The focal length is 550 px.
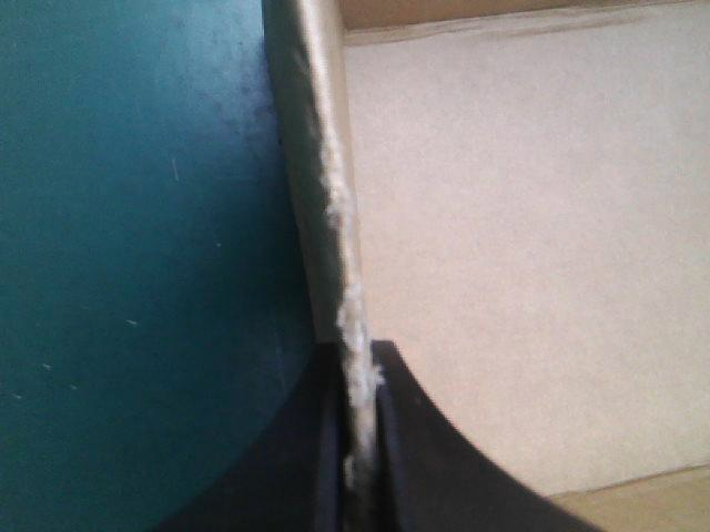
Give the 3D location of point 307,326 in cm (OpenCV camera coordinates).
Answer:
(-1.3, 2.8, 17.2)

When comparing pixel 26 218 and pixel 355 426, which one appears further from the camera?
pixel 26 218

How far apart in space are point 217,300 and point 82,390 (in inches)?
1.92

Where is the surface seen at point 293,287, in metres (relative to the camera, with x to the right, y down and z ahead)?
(-0.018, 0.015, 0.168)

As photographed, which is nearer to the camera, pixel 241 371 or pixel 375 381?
pixel 375 381

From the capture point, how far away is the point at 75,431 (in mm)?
169

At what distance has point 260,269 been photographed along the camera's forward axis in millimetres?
165

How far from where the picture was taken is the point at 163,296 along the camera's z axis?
164mm

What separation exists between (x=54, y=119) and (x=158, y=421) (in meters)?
0.094

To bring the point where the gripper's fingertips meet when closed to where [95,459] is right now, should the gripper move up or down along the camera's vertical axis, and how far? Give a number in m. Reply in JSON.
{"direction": "down", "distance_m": 0.037}

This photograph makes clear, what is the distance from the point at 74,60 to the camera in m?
0.145

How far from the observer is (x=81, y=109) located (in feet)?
0.488

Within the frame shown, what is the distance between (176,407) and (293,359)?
0.039 m

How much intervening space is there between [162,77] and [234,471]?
0.113m

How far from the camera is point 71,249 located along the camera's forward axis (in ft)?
0.515

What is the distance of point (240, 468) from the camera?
0.073 metres

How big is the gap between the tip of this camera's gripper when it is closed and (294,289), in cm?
5.4

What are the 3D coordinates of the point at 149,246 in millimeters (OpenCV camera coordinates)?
(-59, 2, 160)

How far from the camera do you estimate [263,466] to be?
0.073m

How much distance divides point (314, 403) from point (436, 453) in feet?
0.075

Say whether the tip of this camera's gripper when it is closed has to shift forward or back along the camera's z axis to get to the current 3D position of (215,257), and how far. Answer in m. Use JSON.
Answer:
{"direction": "forward", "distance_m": 0.043}

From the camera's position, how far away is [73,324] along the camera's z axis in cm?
16.2

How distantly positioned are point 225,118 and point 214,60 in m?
0.015

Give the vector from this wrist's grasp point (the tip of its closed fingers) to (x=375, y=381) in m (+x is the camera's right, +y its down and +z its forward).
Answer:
(0.003, -0.007, -0.025)

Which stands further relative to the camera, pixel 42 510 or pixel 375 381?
pixel 42 510
